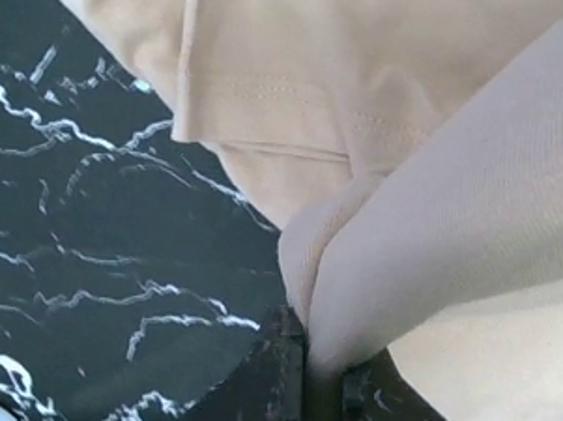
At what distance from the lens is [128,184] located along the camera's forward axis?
0.288m

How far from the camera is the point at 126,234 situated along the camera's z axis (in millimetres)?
294

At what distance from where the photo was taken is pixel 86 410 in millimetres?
321

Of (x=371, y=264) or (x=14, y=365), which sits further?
(x=14, y=365)

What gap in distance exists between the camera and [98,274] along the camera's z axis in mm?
303

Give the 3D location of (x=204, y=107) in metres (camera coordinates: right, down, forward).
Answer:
(-0.025, -0.034, 0.247)

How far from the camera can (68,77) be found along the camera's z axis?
0.288 m

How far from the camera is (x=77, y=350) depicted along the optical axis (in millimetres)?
315

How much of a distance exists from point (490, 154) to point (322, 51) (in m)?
0.113

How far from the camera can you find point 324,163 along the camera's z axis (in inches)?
9.41

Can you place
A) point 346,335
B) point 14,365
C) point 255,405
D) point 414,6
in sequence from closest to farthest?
point 255,405 < point 346,335 < point 414,6 < point 14,365

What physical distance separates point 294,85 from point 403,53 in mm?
37

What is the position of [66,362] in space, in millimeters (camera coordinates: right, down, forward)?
(-92, 65, 319)

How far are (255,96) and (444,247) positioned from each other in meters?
0.126

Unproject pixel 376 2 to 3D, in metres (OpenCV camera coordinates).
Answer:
(0.029, -0.063, 0.223)

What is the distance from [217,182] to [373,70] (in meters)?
0.077

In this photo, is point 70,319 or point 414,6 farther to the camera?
point 70,319

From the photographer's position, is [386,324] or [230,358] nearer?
[386,324]

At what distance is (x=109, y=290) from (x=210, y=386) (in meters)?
0.057

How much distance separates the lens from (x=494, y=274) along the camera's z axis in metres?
0.133

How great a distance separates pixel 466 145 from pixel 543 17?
94 mm

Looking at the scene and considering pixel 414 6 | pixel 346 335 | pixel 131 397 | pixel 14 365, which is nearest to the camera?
pixel 346 335

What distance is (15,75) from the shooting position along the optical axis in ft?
0.973
